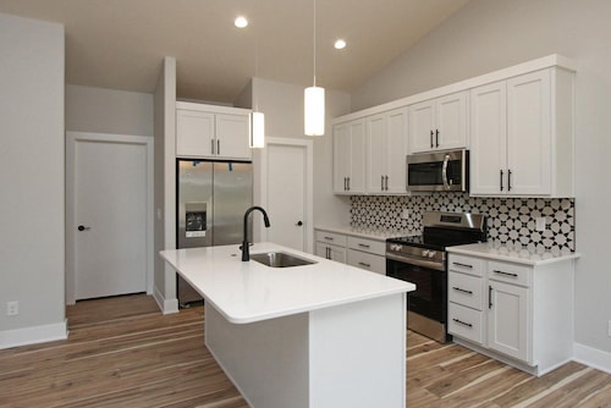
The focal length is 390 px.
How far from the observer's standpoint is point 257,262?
9.10 ft

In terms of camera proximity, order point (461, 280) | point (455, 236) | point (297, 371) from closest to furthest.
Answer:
point (297, 371)
point (461, 280)
point (455, 236)

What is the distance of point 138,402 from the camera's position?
2489mm

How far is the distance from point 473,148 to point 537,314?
146 centimetres

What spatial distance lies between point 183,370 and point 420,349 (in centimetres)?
192

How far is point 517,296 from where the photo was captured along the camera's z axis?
2810mm

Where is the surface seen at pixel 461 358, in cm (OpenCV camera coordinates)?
(125, 124, 308)

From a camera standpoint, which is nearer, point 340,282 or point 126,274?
point 340,282

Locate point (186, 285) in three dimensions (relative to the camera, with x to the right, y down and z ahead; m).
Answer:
(-1.38, 0.94, 4.52)

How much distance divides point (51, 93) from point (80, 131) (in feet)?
4.17

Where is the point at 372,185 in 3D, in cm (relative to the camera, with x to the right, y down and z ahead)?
(80, -22, 465)

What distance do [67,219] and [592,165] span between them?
5303mm

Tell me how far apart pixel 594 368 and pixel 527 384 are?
67 centimetres

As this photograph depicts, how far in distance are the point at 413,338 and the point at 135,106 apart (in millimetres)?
4247

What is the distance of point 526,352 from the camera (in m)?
2.75

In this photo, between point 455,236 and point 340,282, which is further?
point 455,236

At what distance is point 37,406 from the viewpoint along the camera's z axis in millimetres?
2460

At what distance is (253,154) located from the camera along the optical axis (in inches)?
191

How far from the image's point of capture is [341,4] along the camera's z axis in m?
3.73

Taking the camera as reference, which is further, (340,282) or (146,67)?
(146,67)

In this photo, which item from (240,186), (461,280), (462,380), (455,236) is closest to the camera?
(462,380)

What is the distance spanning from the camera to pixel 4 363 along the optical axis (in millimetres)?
3071

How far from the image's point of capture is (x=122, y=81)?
15.3ft
